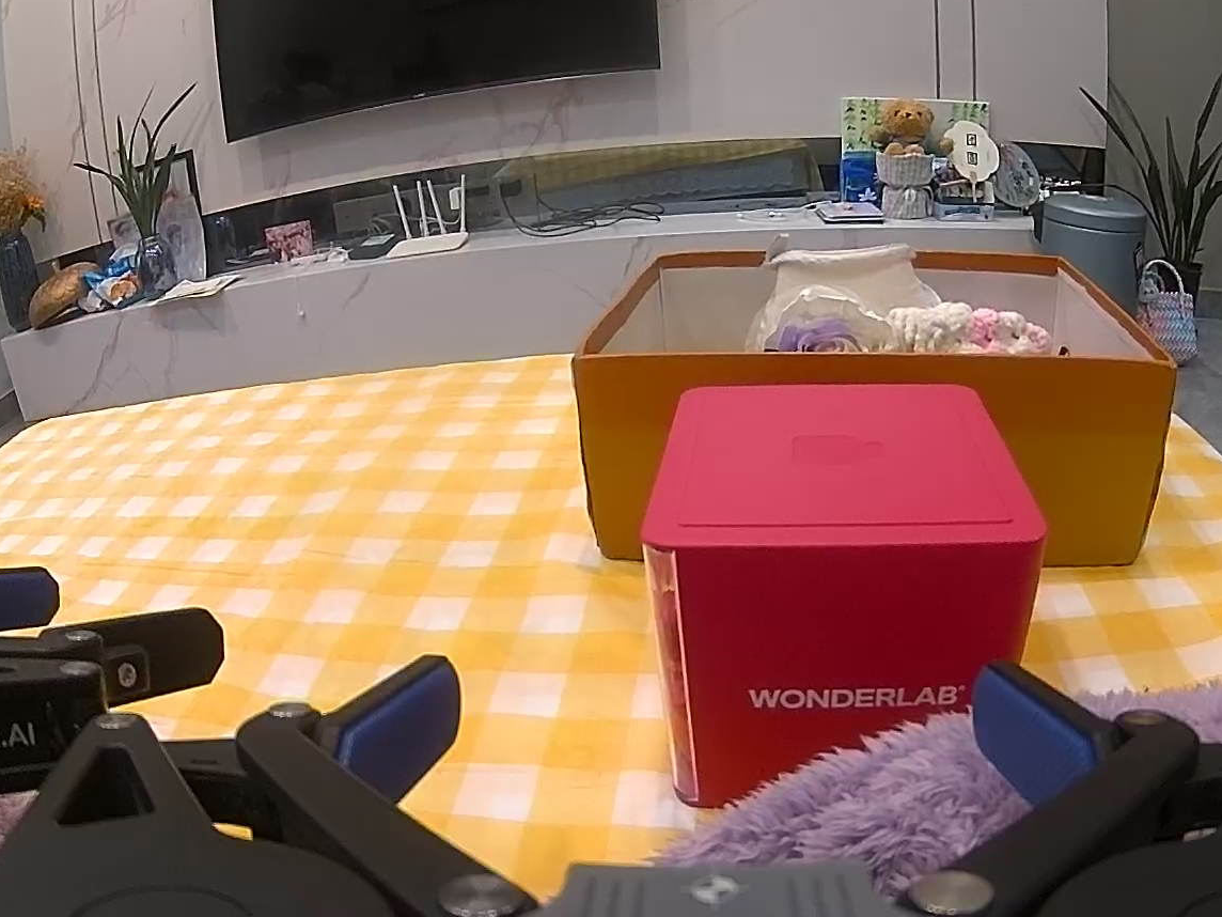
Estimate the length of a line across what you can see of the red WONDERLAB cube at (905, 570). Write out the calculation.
Real size ≈ 11.4 cm
Edges: (651, 606), (1044, 551)
Apparent size = √((1044 − 651)² + (606 − 551)²) = 397 px
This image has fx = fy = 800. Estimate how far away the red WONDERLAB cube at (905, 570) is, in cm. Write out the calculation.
Depth = focal length × real size / apparent size = 800 × 11.4 / 397 = 23.0 cm
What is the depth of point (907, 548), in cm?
21.4
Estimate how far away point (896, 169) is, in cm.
176.4
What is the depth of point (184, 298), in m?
1.754
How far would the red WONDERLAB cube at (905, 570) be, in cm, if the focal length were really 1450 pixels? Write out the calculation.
Depth = focal length × real size / apparent size = 1450 × 11.4 / 397 = 41.6 cm
